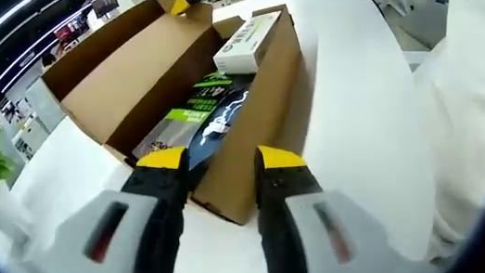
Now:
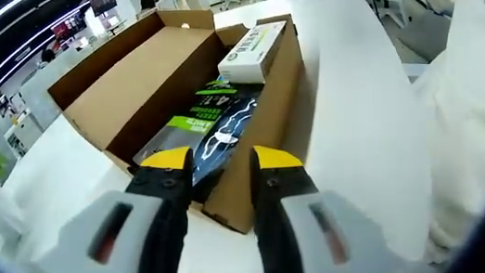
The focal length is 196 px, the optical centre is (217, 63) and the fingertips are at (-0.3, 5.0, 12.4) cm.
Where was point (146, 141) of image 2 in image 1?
[144, 134]
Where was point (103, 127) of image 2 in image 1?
[101, 120]
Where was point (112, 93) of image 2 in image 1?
[111, 87]
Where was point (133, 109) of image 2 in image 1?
[131, 102]
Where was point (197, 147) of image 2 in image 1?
[193, 136]
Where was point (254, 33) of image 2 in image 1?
[249, 25]
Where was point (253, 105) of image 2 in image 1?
[247, 95]
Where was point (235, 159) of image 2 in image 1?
[229, 147]
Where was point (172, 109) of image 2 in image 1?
[170, 101]
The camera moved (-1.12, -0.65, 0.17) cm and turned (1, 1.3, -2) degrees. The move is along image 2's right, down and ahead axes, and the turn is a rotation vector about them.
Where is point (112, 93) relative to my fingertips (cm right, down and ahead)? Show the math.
In image 1: (111, 87)
Lens distortion: too large to triangulate
Depth by eye ~ 26.7 cm
Right of the camera ~ -16.1 cm
Down from the camera ~ 4.5 cm
From the fingertips = (right, down, depth) - fingertips = (-16.1, 4.5, 26.7) - (-0.3, 5.0, 12.4) = (-15.8, -0.5, 14.3) cm
Would the fingertips close on that exact spot? no
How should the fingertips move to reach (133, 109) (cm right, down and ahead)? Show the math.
In image 1: (131, 102)
Lens distortion: small
Corrected for the turn = (131, 102) rotated by (-1, -1.3, 2) degrees = (124, 103)
Disparity in x = 124 - 133 = -9 px, too small to triangulate
Depth by eye ~ 23.2 cm
Right of the camera ~ -11.0 cm
Down from the camera ~ 5.9 cm
From the fingertips = (right, down, depth) - fingertips = (-11.0, 5.9, 23.2) - (-0.3, 5.0, 12.4) = (-10.7, 0.9, 10.8) cm
Would the fingertips close on that exact spot? no
